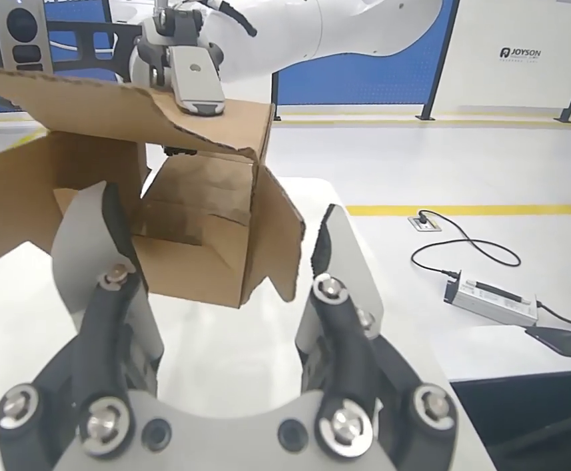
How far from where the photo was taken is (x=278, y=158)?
233.8 centimetres

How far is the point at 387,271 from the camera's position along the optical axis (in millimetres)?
1397

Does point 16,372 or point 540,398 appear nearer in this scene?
point 16,372

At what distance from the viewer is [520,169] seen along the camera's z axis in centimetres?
231.0

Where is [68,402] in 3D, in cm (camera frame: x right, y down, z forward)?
(-4.6, 3.7, 6.3)

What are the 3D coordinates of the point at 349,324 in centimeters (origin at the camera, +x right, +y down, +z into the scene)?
(1.5, 2.1, 8.3)

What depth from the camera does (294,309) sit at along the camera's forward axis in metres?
0.390

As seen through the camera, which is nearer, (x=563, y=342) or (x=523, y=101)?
(x=563, y=342)

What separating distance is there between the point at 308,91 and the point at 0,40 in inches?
122.82

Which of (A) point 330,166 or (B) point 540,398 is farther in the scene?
(A) point 330,166

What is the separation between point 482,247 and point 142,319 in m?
1.753

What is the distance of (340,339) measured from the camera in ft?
0.258

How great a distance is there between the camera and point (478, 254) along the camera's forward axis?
152.5 cm

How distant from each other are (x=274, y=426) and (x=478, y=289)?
137.6 cm

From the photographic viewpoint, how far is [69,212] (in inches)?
3.70

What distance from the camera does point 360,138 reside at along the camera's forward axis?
8.915ft

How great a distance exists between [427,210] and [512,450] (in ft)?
4.514

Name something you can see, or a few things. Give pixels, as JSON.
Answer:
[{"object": "carton", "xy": [195, 259]}]
